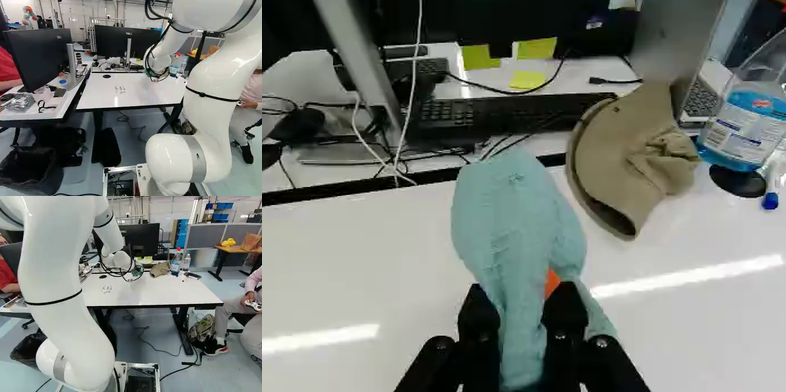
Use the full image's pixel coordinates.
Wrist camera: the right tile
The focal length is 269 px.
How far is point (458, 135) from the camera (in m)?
0.490
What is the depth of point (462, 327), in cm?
12.4
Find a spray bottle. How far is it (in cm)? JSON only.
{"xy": [750, 116], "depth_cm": 39.4}
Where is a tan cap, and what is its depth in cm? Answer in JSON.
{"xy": [635, 162], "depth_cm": 42.1}
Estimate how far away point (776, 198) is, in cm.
40.2
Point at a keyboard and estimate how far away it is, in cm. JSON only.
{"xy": [486, 113], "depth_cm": 51.0}
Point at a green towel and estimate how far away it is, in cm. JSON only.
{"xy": [515, 219], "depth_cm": 12.3}
